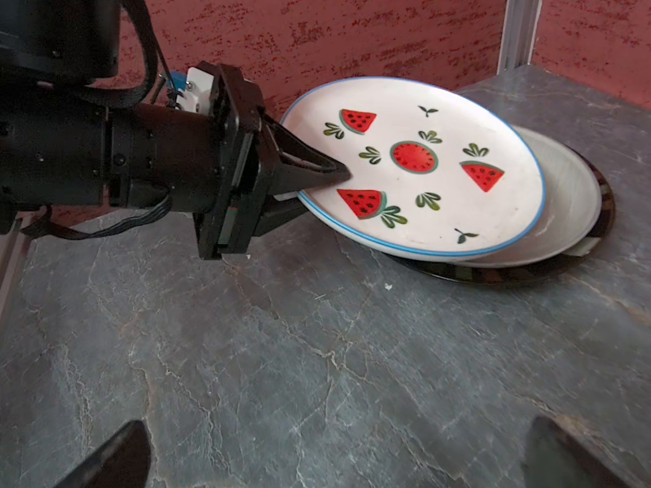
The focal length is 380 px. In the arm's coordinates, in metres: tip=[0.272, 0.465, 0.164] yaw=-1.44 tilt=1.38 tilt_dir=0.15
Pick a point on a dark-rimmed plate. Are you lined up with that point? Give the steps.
Dark-rimmed plate: at (500, 278)
Where the gripper would land if lowered vertically: below the image
Offset right in the image ≈ 0.110 m
Offset up in the image ≈ 0.150 m
Image right, in the arm's axes = (cos(yaw), sin(yaw)) = (cos(-1.44), sin(-1.44)) = (0.130, -0.991)
Image up, in the arm's axes = (-sin(yaw), cos(yaw)) = (0.991, 0.130)
Move = offset right * image right + offset up * image up = 0.110 * (0.130, -0.991) + 0.150 * (0.991, 0.130) = (0.163, -0.090) m
Goal = tip + move = (0.272, 0.465) + (0.163, -0.090) = (0.435, 0.375) m
Length of the move = sqrt(0.163^2 + (-0.090)^2) = 0.186 m
Lined up (within 0.02 m)? 0.186 >= 0.02, so no
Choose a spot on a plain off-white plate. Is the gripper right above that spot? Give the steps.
Plain off-white plate: at (565, 201)
Where the gripper would land if lowered vertically: below the image
Offset right in the image ≈ 0.187 m
Offset up in the image ≈ 0.218 m
Image right, in the arm's axes = (cos(yaw), sin(yaw)) = (cos(-1.44), sin(-1.44)) = (0.130, -0.991)
Image up, in the arm's axes = (-sin(yaw), cos(yaw)) = (0.991, 0.130)
Move = offset right * image right + offset up * image up = 0.187 * (0.130, -0.991) + 0.218 * (0.991, 0.130) = (0.240, -0.157) m
Goal = tip + move = (0.272, 0.465) + (0.240, -0.157) = (0.512, 0.308) m
Length of the move = sqrt(0.240^2 + (-0.157)^2) = 0.287 m
Lined up (within 0.02 m)? 0.287 >= 0.02, so no
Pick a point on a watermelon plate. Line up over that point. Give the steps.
Watermelon plate: at (417, 171)
Where the gripper would land if lowered vertically: below the image
Offset right in the image ≈ 0.065 m
Offset up in the image ≈ 0.217 m
Image right, in the arm's axes = (cos(yaw), sin(yaw)) = (cos(-1.44), sin(-1.44)) = (0.130, -0.991)
Image up, in the arm's axes = (-sin(yaw), cos(yaw)) = (0.991, 0.130)
Move = offset right * image right + offset up * image up = 0.065 * (0.130, -0.991) + 0.217 * (0.991, 0.130) = (0.223, -0.036) m
Goal = tip + move = (0.272, 0.465) + (0.223, -0.036) = (0.495, 0.429) m
Length of the move = sqrt(0.223^2 + (-0.036)^2) = 0.226 m
Lined up to begin with (within 0.02 m)? 0.226 >= 0.02, so no
